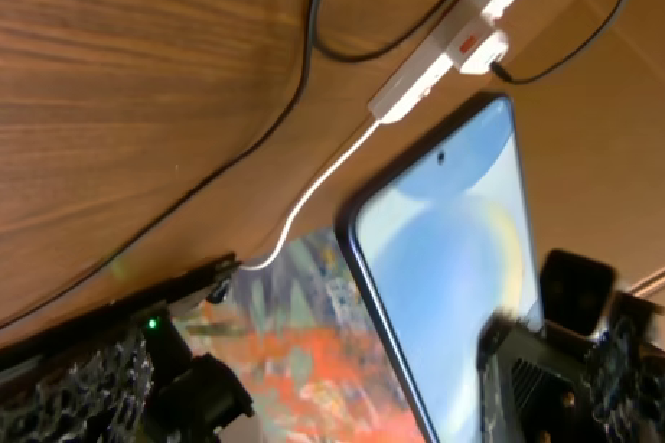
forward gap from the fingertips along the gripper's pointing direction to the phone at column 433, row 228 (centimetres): 5.1
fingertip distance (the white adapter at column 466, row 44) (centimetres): 37.6
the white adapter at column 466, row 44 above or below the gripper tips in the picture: above
